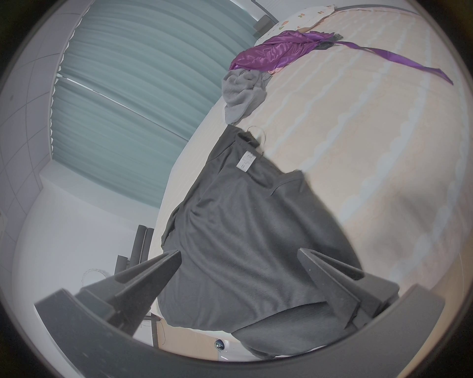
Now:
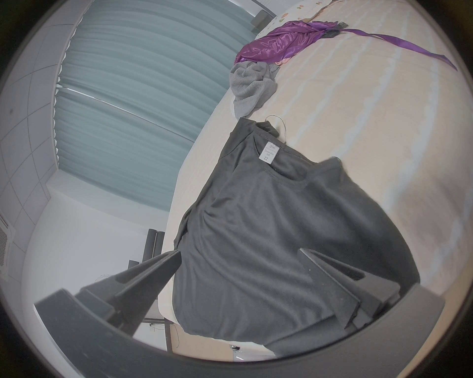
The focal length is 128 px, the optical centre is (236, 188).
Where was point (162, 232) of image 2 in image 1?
[152, 229]
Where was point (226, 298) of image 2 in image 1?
[203, 290]
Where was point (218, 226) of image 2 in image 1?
[200, 225]
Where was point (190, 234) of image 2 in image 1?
[176, 231]
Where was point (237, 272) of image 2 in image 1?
[213, 266]
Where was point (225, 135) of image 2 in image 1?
[216, 139]
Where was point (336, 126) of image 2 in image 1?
[308, 140]
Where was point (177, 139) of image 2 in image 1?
[171, 137]
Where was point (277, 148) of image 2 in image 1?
[254, 157]
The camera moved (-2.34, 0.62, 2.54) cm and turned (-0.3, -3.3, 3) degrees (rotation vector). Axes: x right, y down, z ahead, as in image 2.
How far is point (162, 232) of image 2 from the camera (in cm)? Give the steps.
Same point in image 1: (152, 229)
Lens distortion: too large to triangulate
Estimated depth ≈ 215.0 cm
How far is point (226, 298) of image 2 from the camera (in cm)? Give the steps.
Same point in image 1: (203, 290)
Lens distortion: too large to triangulate
Estimated depth ≈ 17.8 cm
